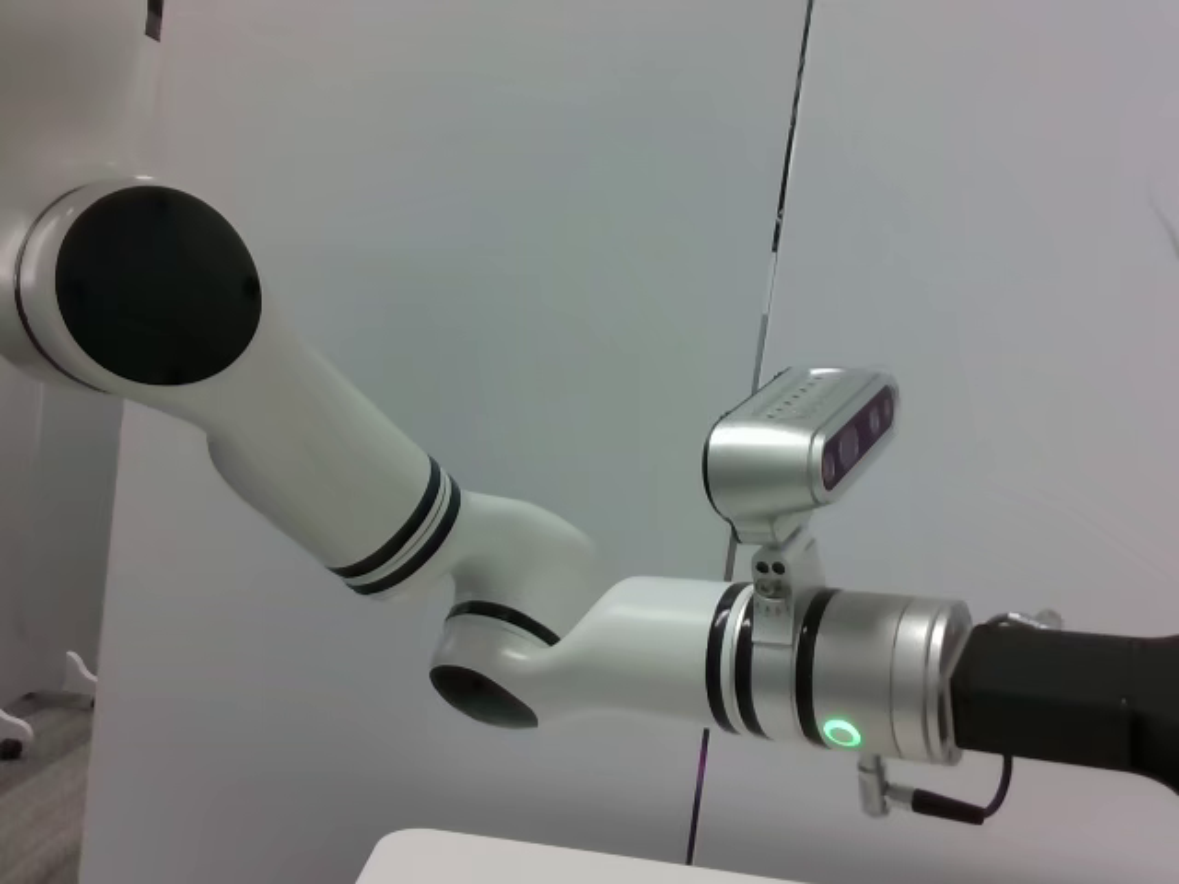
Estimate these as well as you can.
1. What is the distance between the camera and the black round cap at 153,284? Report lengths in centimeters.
33.7 centimeters
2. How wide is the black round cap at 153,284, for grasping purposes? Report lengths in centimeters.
5.8 centimeters
